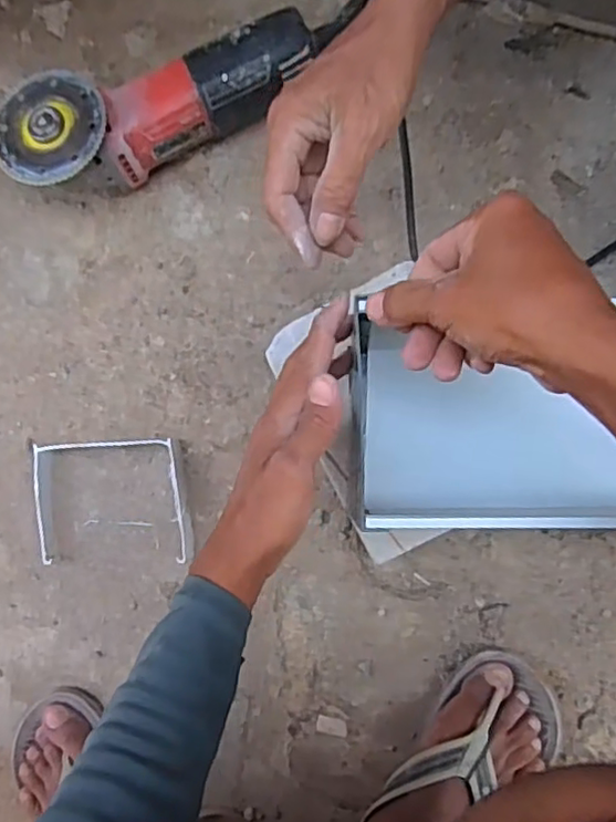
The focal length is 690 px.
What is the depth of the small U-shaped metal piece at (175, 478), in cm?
62.1
